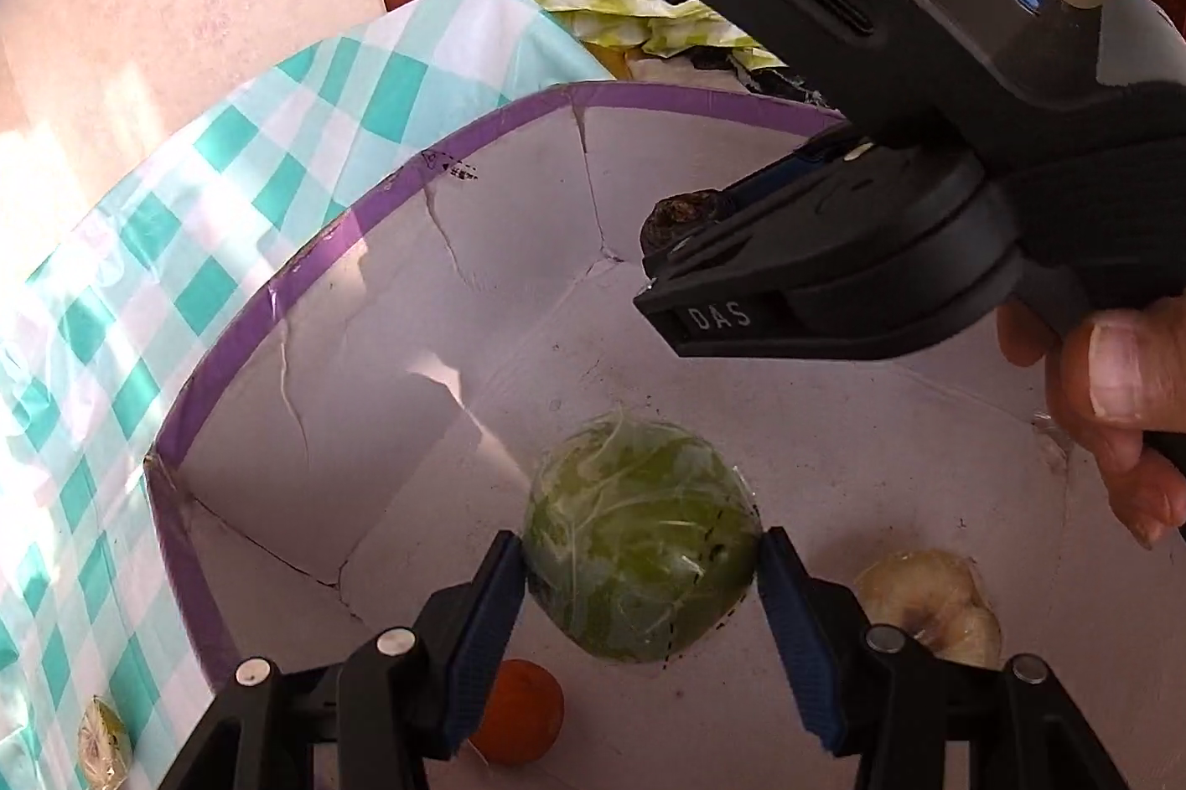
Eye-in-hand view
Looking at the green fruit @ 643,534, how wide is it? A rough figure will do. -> Around 5 centimeters.
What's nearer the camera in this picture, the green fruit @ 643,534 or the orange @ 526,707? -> The green fruit.
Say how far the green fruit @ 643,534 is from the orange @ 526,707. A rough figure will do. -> Around 9 centimeters.
